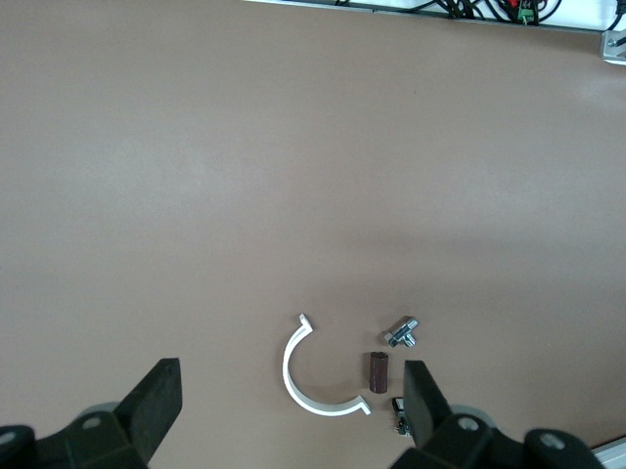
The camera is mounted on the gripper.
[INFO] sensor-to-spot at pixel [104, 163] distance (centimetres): 59.0
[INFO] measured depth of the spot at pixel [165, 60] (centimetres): 58.1
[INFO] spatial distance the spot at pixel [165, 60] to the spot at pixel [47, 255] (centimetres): 36.1
